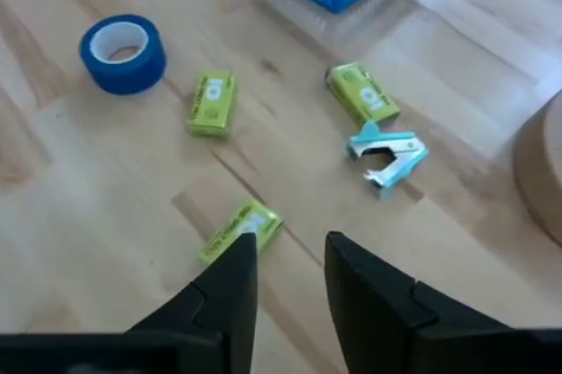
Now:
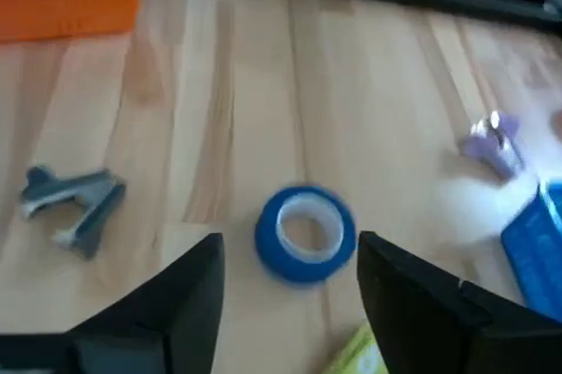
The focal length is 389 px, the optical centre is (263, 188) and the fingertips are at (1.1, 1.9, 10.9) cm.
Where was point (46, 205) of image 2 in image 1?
out of view
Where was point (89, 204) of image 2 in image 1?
out of view
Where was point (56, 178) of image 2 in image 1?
out of view
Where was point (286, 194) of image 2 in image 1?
[88, 35]
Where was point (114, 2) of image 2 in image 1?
out of view
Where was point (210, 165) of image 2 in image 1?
[30, 63]
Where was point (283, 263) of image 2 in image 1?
[127, 81]
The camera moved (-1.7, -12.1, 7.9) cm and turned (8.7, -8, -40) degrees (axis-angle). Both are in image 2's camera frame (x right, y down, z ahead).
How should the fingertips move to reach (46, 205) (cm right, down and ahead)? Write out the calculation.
Same point in image 1: out of view, so can't triangulate
Depth by eye ≈ 22.4 cm
Right of the camera = (x - centre x) · depth / focal length = (46 - 263) · 22.4 / 389 = -12.5 cm
Down from the camera = (y - centre y) · depth / focal length = (205 - 188) · 22.4 / 389 = 1.0 cm
From the fingertips = (right, down, depth) - fingertips = (-12.5, 1.0, 22.4) - (1.1, 1.9, 10.9) = (-13.6, -0.9, 11.5) cm
Is that point where the fingertips would close? no
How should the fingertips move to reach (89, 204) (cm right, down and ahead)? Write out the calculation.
Same point in image 1: out of view, so can't triangulate
Depth by eye ≈ 22.5 cm
Right of the camera = (x - centre x) · depth / focal length = (89 - 263) · 22.5 / 389 = -10.1 cm
Down from the camera = (y - centre y) · depth / focal length = (204 - 188) · 22.5 / 389 = 0.9 cm
From the fingertips = (right, down, depth) - fingertips = (-10.1, 0.9, 22.5) - (1.1, 1.9, 10.9) = (-11.2, -1.0, 11.6) cm
Is that point where the fingertips would close? no
